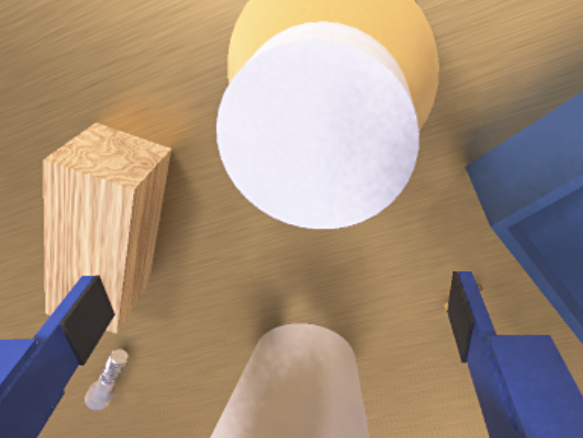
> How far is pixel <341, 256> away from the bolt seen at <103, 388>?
It comes to 176 mm.
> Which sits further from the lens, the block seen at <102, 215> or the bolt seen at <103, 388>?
The bolt is deeper.
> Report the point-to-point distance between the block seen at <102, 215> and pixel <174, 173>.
Best guess: 39 mm.
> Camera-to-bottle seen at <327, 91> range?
60 mm, roughly.
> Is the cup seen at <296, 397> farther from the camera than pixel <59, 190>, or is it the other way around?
Farther: the cup seen at <296, 397>
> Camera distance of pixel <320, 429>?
It's roughly 183 mm from the lens.
